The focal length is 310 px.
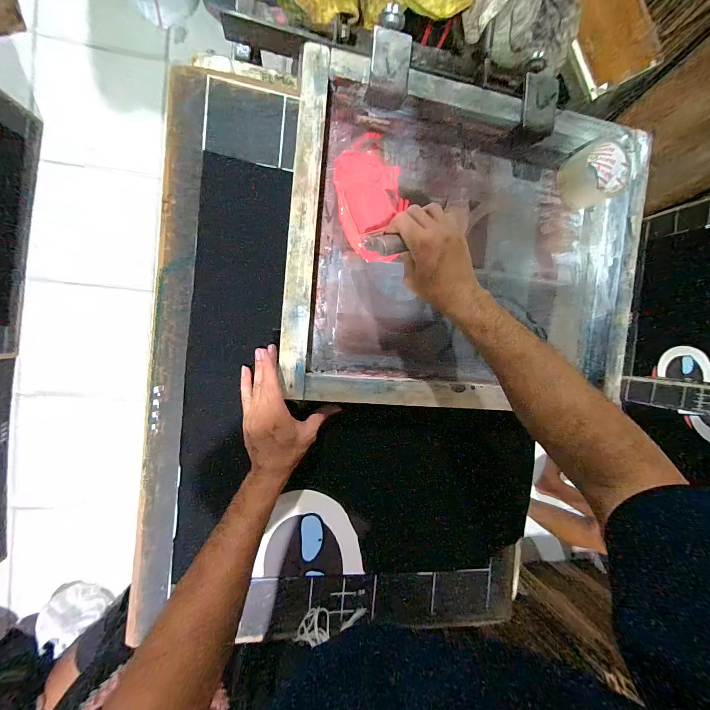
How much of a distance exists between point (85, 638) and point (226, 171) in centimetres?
159.3

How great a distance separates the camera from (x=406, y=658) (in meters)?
0.48

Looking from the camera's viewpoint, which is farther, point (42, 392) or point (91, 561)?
point (91, 561)

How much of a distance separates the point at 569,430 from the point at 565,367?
0.216 ft

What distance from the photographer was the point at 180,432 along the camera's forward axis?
432 millimetres

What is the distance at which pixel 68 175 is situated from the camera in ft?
3.53

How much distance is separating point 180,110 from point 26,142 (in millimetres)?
1077

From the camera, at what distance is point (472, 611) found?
1.691ft

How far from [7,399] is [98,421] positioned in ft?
1.08

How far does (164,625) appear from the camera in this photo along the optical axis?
0.28 metres

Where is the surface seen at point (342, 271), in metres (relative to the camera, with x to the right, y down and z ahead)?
(-0.018, -0.124, 0.455)

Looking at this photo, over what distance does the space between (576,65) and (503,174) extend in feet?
1.67

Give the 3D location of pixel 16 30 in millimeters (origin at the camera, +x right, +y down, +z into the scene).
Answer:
(-1123, -1078, 1017)

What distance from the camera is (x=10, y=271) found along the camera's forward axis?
1019 mm

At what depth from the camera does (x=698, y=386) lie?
116.8cm

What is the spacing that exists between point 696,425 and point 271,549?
1646mm

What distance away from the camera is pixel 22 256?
3.415 ft

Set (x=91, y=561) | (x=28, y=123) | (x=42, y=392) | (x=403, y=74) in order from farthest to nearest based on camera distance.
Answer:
1. (x=91, y=561)
2. (x=42, y=392)
3. (x=28, y=123)
4. (x=403, y=74)

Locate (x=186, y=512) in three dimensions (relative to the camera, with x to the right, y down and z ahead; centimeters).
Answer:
(-23.9, 22.4, 43.6)

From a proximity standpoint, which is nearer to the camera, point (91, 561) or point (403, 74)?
point (403, 74)

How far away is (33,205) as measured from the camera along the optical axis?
1034 millimetres

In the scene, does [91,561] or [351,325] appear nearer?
[351,325]

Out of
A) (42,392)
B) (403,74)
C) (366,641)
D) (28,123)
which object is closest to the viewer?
(403,74)
